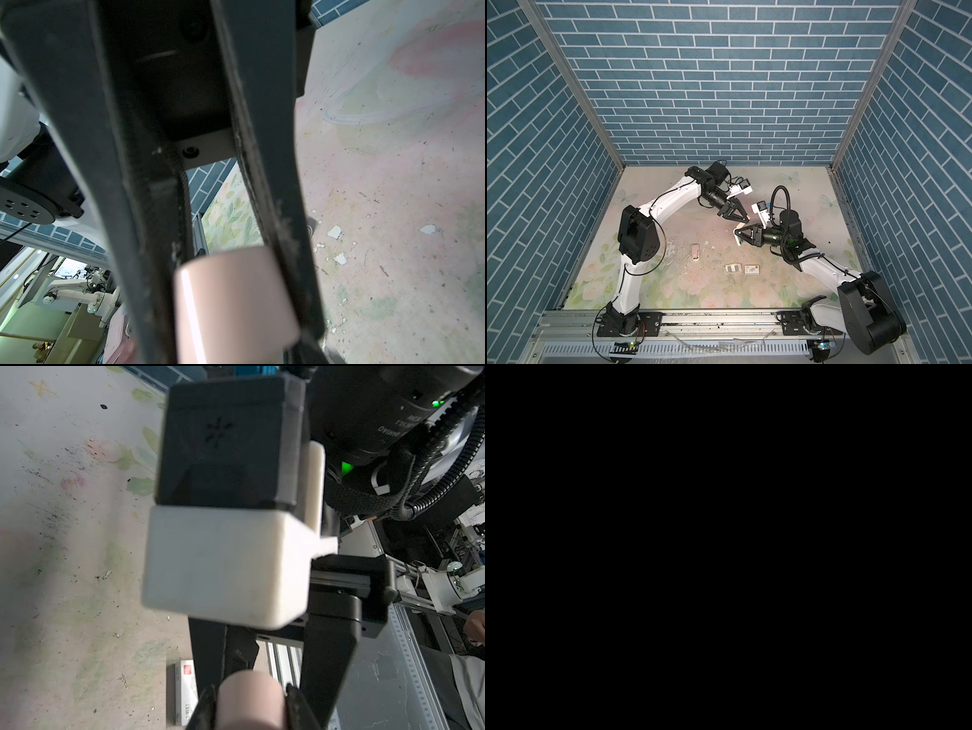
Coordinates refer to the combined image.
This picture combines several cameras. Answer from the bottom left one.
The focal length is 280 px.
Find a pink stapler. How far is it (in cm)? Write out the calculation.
Location: (249, 710)
Edge pixels: (215, 716), (286, 716)
Size in pixels = 286 − 215 = 71 px
Real size ≈ 1.9 cm
Distance = focal length × real size ÷ size in pixels = 280 × 1.9 ÷ 71 = 7.5 cm
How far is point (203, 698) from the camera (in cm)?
8.7
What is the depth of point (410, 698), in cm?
61.5
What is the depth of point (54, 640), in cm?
24.0
